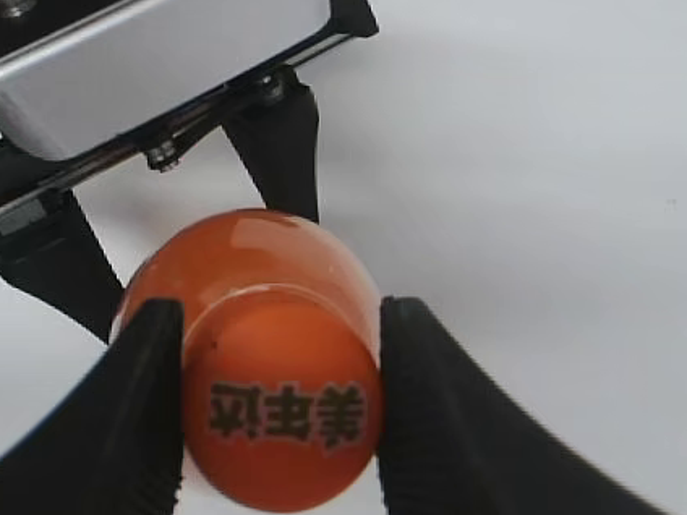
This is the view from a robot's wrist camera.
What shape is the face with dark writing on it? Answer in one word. Round
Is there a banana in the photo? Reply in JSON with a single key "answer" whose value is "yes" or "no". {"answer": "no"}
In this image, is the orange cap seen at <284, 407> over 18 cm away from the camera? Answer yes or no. No
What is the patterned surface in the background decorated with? The background surface isn't patterned; it is plain and pale.
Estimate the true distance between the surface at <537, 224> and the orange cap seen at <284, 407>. Approximately 30.0 cm
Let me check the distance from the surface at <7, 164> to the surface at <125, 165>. Approximately 13.2 cm
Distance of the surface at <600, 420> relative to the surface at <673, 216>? Approximately 10.7 cm
